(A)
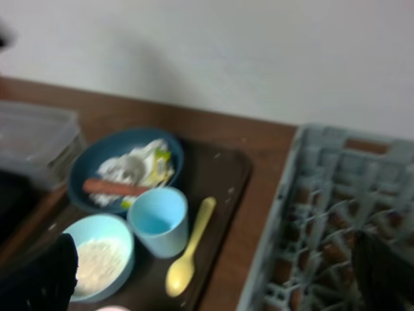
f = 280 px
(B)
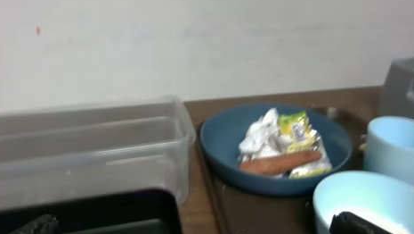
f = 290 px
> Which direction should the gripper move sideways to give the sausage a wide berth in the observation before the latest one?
Right
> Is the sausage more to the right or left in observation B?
Right
